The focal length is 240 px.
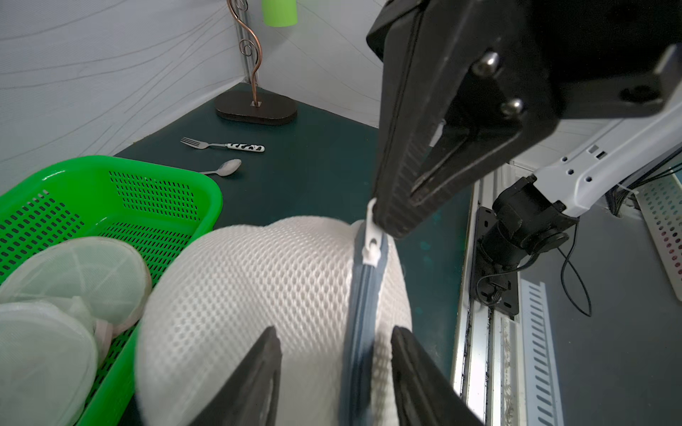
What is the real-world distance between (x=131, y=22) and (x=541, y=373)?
0.892m

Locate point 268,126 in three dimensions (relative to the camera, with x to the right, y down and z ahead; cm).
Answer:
(-17.6, -19.0, 61.4)

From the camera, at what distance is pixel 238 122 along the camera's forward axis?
0.615 meters

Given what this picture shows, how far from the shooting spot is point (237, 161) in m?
0.497

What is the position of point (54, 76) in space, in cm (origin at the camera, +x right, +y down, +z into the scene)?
(-48.0, -20.5, 40.6)

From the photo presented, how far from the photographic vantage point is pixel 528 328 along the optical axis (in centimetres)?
35.6

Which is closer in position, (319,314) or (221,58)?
(319,314)

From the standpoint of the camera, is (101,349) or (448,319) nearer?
(101,349)

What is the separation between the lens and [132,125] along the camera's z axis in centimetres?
53.8

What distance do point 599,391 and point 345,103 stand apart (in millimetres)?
727

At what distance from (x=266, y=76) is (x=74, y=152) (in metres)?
0.512

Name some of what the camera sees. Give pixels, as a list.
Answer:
- white mesh bag (258, 280)

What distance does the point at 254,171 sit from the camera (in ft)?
1.666

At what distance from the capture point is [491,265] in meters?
0.404

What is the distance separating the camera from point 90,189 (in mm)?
366

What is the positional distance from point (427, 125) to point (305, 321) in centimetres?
8.3

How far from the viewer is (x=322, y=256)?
0.106m

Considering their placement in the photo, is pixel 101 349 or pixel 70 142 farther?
pixel 70 142
